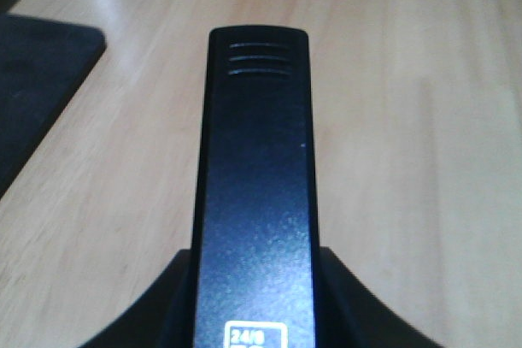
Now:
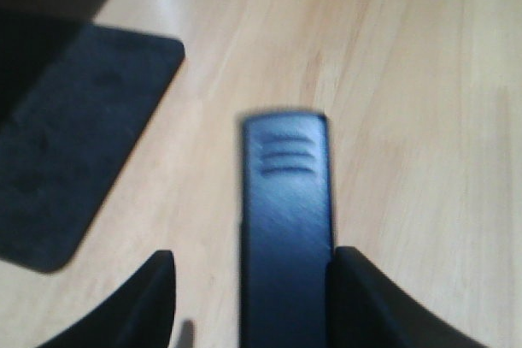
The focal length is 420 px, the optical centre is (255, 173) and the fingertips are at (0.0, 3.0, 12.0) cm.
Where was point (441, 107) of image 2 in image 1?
[366, 94]
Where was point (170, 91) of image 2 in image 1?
[88, 79]
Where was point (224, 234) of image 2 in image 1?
[141, 221]
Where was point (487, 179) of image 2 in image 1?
[413, 160]
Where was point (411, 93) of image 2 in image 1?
[337, 81]
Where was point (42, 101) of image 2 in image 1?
out of view
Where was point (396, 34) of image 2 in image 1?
[323, 28]
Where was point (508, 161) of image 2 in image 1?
[433, 143]
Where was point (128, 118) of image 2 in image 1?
[38, 104]
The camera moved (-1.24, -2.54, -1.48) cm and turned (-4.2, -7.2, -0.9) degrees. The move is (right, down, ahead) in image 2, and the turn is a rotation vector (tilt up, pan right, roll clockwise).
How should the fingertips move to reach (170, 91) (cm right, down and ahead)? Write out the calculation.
Match in image 1: (88, 79)
Lens distortion: small
Corrected for the turn = (88, 79) rotated by (4.2, 7.2, 0.9) degrees = (146, 48)
Disparity in y = 48 - 91 = -43 px
Pixels from centre = 48 - 173 = -125 px
Depth = (focal length * move down - pixels from centre * move ahead) / disparity = (420 * (-2.54) - (-125) * (-1.48)) / (-43) = (-1066.8 - 185) / (-43) = -1251.8 / (-43) = 29.1 cm
Right of the camera = (x - centre x) * depth / focal length = (170 - 255) * 29.1 / 420 = -5.9 cm
Down from the camera = (y - centre y) * depth / focal length = (91 - 173) * 29.1 / 420 = -5.7 cm
Offset = (right, down, depth) - fingertips = (-5.9, -5.7, 29.1) - (0.0, 3.0, 12.0) = (-5.9, -8.7, 17.1) cm
Would closing now pinch that exact spot? no
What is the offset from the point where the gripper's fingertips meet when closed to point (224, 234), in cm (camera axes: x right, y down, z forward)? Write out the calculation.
Match in image 1: (141, 221)
Lens distortion: small
Corrected for the turn = (141, 221) rotated by (4.2, 7.2, 0.9) degrees = (196, 188)
Disparity in y = 188 - 234 = -46 px
Pixels from centre = 188 - 173 = 15 px
Depth = (focal length * move down - pixels from centre * move ahead) / disparity = (420 * (-2.54) - 15 * (-1.48)) / (-46) = (-1066.8 - (-22.2)) / (-46) = -1044.6 / (-46) = 22.7 cm
Right of the camera = (x - centre x) * depth / focal length = (224 - 255) * 22.7 / 420 = -1.7 cm
Down from the camera = (y - centre y) * depth / focal length = (234 - 173) * 22.7 / 420 = 3.3 cm
Offset = (right, down, depth) - fingertips = (-1.7, 3.3, 22.7) - (0.0, 3.0, 12.0) = (-1.7, 0.3, 10.7) cm
Would closing now pinch that exact spot? no
